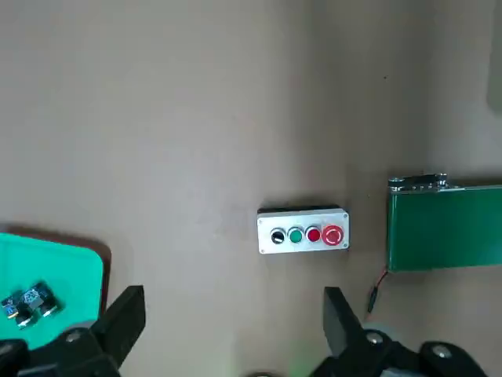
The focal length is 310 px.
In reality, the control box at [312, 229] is 78 mm wide.
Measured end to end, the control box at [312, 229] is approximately 169 mm.
